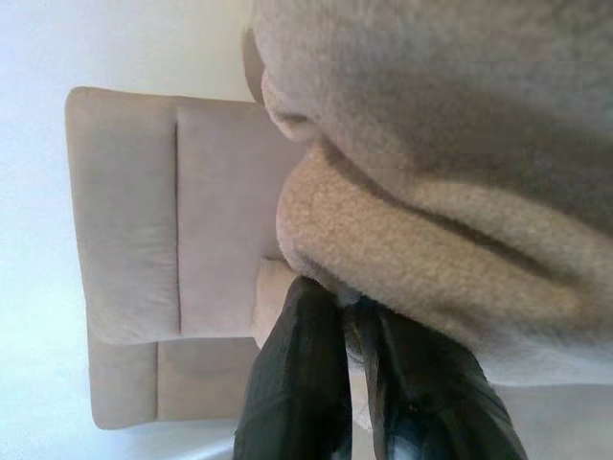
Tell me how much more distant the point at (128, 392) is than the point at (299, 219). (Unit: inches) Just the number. 37.3
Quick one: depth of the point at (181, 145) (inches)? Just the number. 32.8
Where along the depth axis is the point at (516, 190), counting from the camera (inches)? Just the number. 2.4
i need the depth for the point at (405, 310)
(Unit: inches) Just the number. 2.5
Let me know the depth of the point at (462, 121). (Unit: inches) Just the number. 2.2
